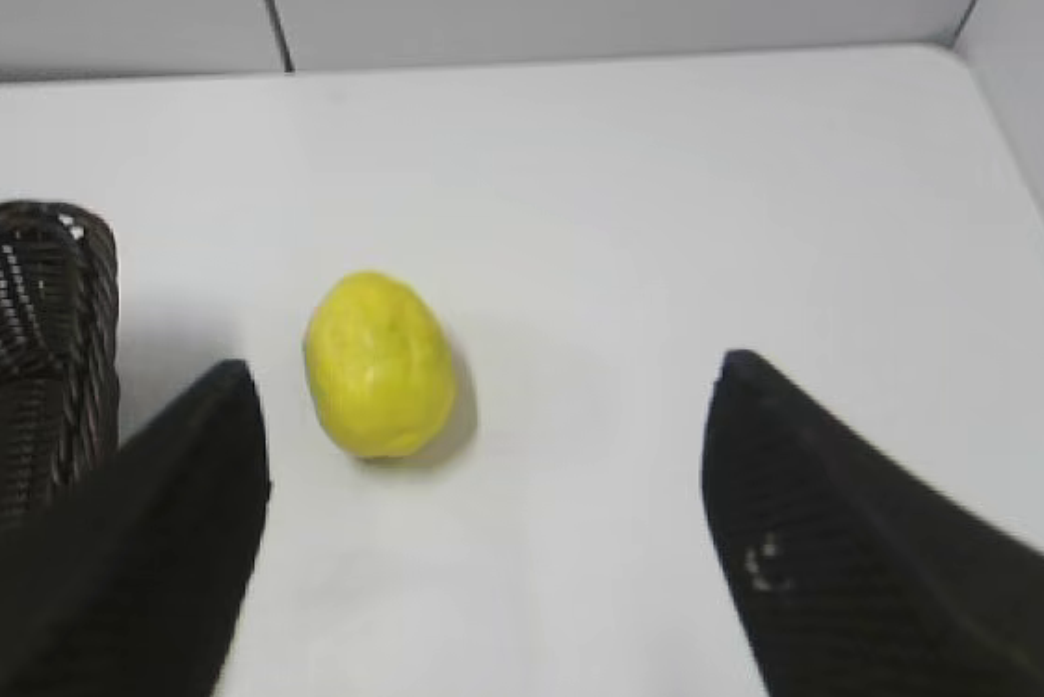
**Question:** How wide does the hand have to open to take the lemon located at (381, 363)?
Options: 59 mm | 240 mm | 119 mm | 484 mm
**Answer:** 59 mm

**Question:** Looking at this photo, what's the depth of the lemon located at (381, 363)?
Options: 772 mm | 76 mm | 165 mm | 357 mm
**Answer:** 357 mm

